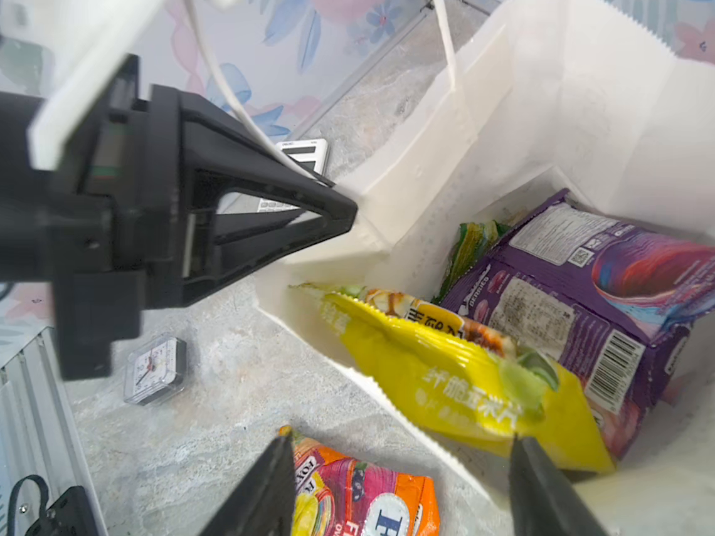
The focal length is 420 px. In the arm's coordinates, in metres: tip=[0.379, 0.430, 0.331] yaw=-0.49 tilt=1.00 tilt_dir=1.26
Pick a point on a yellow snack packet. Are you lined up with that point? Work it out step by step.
Yellow snack packet: at (475, 396)
Spot straight below the gripper: (445, 463)
Gap right in the image ≈ 0.012 m
Gap up in the image ≈ 0.020 m
Image right, in the arm's axes = (cos(yaw), sin(yaw)) = (cos(-0.49), sin(-0.49)) = (0.882, -0.471)
Image up, in the arm's axes = (-sin(yaw), cos(yaw)) = (0.471, 0.882)
Move = gap right × image right + gap up × image up = 0.012 × (0.882, -0.471) + 0.020 × (0.471, 0.882) = (0.020, 0.012) m
Target = tip + move = (0.379, 0.430) + (0.020, 0.012) = (0.399, 0.442) m
Length of the move = √(0.020² + 0.012²) = 0.023 m
Lined up (within 0.02 m)? 0.023 ≥ 0.02, so no
